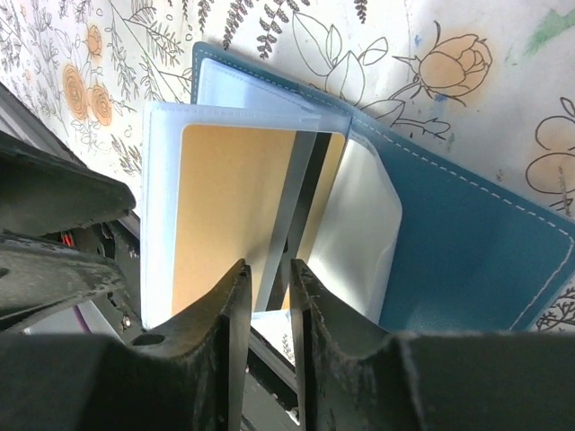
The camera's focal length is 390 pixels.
1. What's the camera depth reading for the point at column 501, row 226 (mm)?
around 112 mm
2. What distance is the point at column 287, row 144 from the camera at (mm)?
around 131 mm
3. What's the depth to the point at column 207, row 63 (mm)?
around 164 mm
